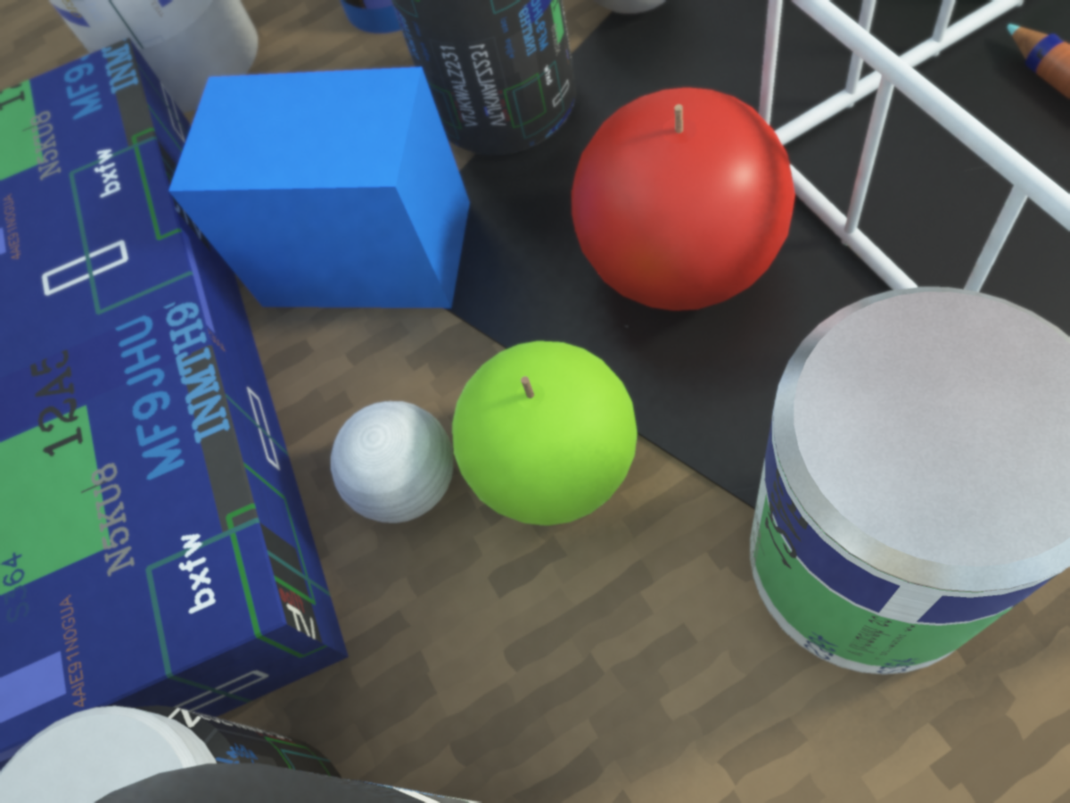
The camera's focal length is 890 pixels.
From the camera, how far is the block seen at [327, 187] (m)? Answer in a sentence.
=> From the lens, the block seen at [327, 187] is about 0.299 m away.
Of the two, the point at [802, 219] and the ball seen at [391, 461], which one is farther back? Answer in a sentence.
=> Seen from the camera, of the point at [802, 219] and the ball seen at [391, 461] the further one is the point at [802, 219].
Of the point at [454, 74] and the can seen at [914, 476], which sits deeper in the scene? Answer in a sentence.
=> Seen from the camera, of the point at [454, 74] and the can seen at [914, 476] the further one is the point at [454, 74].
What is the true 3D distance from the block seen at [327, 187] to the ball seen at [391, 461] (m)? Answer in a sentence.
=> The distance of the block seen at [327, 187] from the ball seen at [391, 461] is about 0.095 m.
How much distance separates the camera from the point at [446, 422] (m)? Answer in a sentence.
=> The point at [446, 422] sits 0.341 m from the camera.
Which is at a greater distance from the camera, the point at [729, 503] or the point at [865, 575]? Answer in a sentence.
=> Comparing the point at [729, 503] with the point at [865, 575], the object at greater depth is the point at [729, 503].
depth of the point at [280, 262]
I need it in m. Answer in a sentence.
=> Along the camera's viewing axis, the point at [280, 262] is 0.345 m out.
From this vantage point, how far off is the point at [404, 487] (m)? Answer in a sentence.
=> In camera coordinates, the point at [404, 487] has a depth of 0.295 m.
